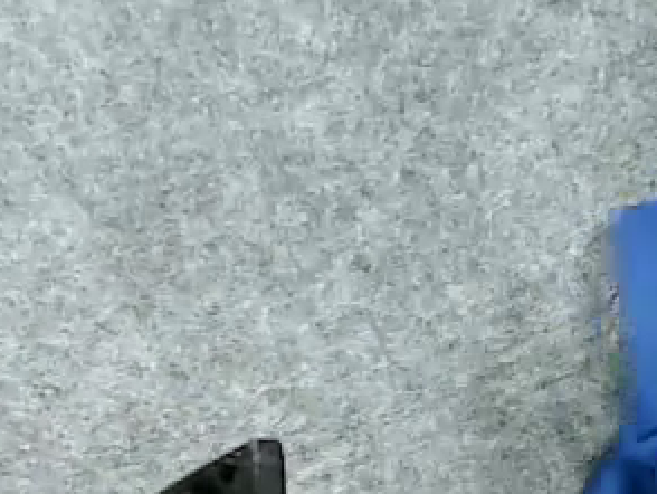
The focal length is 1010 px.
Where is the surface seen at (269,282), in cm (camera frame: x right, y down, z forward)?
(-1.2, 0.7, 20.8)

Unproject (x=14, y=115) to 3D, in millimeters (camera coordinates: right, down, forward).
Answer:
(-61, -25, 199)

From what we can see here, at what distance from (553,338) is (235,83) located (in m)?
0.084

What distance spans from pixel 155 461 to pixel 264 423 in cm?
2.5

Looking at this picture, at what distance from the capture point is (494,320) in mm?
212

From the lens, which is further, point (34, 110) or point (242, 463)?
point (34, 110)

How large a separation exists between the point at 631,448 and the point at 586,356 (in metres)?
0.023

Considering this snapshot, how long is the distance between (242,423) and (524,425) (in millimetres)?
61

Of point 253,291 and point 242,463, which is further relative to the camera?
point 253,291

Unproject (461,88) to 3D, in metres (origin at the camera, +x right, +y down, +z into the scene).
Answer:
(0.026, -0.031, 0.200)

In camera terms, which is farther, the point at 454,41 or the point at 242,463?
the point at 454,41

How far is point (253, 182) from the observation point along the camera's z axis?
0.667ft

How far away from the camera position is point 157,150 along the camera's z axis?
0.202 meters

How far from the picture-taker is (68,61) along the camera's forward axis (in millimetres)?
197

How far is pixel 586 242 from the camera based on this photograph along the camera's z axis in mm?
208

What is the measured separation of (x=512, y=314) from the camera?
21.1 centimetres

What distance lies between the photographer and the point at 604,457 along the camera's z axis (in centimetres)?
22.0

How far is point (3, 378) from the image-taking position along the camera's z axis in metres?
0.213

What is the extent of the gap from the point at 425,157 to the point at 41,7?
79mm

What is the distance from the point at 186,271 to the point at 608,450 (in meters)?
0.099

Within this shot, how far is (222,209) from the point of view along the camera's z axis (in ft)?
0.671
